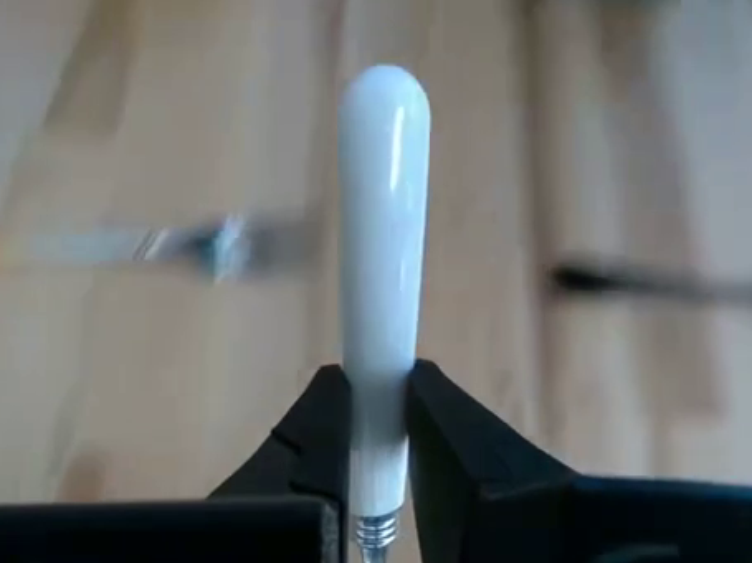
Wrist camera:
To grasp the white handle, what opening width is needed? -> Measured across, the white handle comes to 1.3 centimeters.
